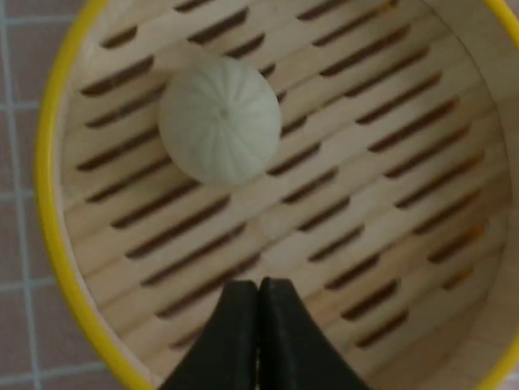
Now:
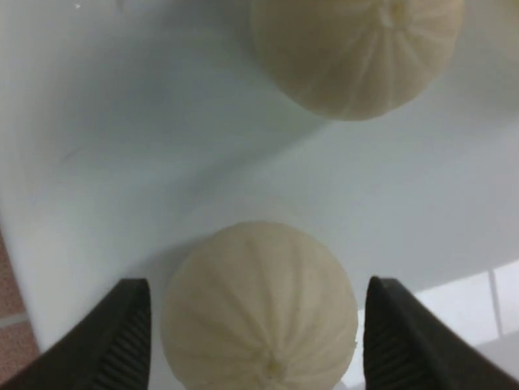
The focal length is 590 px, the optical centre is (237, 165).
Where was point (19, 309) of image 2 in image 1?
out of view
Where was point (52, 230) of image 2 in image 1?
out of view
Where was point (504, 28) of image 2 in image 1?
out of view
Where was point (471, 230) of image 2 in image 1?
out of view
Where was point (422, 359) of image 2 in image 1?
on the gripper
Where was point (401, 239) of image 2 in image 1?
out of view
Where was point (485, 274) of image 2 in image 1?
out of view
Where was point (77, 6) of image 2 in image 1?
out of view
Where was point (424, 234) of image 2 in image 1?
out of view
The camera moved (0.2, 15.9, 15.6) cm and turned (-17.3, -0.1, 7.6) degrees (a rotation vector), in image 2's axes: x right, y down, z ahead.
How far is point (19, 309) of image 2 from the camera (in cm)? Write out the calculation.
Same point in image 1: out of view, so can't triangulate
Depth ~ 17.0 cm
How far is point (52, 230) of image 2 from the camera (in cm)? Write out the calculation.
Same point in image 1: out of view, so can't triangulate
Depth ~ 15.3 cm
